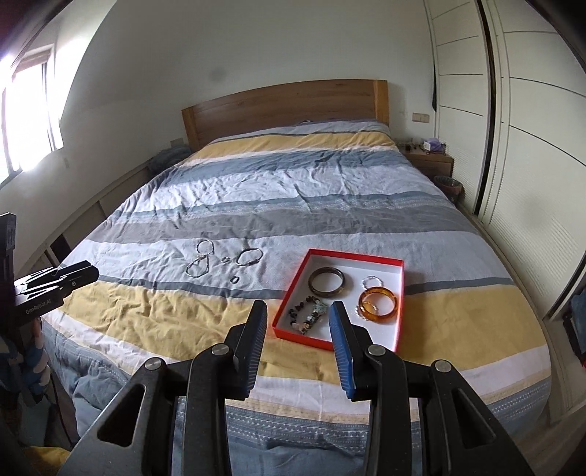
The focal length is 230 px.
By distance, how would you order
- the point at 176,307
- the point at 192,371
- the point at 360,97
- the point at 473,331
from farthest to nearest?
the point at 360,97 → the point at 176,307 → the point at 473,331 → the point at 192,371

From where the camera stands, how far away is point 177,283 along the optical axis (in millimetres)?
496

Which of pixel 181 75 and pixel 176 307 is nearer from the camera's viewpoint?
pixel 176 307

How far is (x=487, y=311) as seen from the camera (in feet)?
1.041

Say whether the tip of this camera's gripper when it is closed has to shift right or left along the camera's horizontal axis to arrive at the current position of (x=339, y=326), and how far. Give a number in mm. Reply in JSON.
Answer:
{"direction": "right", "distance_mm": 17}

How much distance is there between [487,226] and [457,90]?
105.1 centimetres

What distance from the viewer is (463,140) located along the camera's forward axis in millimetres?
1196

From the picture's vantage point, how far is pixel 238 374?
0.225 ft

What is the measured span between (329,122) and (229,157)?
0.794 metres

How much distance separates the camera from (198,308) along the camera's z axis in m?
0.435

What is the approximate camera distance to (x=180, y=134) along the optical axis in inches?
72.55

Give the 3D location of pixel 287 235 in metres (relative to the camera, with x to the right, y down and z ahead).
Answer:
(-0.028, -0.035, 0.593)

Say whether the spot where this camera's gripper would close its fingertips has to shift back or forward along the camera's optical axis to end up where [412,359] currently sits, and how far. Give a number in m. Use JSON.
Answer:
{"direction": "forward", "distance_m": 0.165}

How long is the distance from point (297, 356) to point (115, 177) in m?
2.097

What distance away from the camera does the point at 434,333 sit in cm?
31.7

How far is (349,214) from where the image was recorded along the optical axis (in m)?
0.648

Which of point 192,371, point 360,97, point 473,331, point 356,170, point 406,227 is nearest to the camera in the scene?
point 192,371

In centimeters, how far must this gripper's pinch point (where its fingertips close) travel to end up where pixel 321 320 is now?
27.9

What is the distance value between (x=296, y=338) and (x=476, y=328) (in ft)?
1.086

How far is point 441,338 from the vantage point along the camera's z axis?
0.306 meters

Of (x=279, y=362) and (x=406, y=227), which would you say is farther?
(x=406, y=227)

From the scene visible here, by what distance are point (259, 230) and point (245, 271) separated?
0.162 metres

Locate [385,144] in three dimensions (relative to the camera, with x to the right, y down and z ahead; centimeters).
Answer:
(58.2, -69.8, 130.6)

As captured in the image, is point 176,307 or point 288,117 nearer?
point 176,307

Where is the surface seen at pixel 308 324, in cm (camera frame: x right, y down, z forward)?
(1.9, 13.1, 37.8)

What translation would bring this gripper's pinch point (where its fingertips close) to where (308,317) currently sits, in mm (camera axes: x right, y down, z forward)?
(17, 83, 255)

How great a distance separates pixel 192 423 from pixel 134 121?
245.7cm
